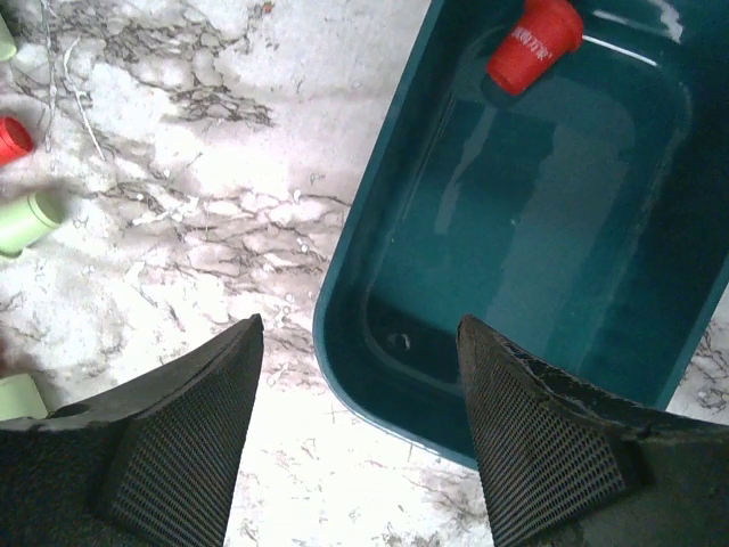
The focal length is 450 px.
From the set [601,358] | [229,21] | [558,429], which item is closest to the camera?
[558,429]

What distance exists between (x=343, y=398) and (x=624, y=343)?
0.150m

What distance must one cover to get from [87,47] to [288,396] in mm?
257

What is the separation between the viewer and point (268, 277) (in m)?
0.281

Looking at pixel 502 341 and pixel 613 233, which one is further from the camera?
pixel 613 233

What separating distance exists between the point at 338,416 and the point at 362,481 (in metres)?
0.045

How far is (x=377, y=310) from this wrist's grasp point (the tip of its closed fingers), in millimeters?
121

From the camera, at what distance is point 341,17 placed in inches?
10.43

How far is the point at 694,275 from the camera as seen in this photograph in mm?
205

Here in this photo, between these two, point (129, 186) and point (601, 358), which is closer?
point (601, 358)

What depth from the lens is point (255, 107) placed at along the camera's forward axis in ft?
0.899

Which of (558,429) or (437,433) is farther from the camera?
(437,433)

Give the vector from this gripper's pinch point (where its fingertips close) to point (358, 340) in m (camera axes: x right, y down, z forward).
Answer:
(0.001, 0.020, 0.117)

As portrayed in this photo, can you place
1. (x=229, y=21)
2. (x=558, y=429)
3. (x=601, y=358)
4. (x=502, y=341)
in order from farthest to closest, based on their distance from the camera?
(x=229, y=21)
(x=601, y=358)
(x=502, y=341)
(x=558, y=429)

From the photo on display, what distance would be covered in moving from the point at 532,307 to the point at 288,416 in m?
0.165

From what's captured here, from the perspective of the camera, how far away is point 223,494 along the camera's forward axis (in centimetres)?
10.6

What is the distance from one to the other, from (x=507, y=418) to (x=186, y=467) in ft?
0.217

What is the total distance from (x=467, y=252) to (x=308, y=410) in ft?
0.459

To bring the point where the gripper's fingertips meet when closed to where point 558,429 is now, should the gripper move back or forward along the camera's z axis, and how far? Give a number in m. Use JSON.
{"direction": "back", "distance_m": 0.077}

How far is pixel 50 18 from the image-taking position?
11.16 inches

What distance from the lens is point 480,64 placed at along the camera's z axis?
253 millimetres

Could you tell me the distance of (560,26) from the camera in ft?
0.722

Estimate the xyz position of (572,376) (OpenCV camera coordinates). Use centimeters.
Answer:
(4.4, 2.2, 9.5)

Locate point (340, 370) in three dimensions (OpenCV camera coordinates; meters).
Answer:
(-0.013, 0.046, 0.219)

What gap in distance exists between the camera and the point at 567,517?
0.232ft

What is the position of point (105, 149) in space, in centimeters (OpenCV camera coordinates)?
(-16.9, -8.1, 28.6)

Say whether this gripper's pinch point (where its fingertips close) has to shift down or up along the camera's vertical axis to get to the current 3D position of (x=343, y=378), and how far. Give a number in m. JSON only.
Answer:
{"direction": "down", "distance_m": 0.032}
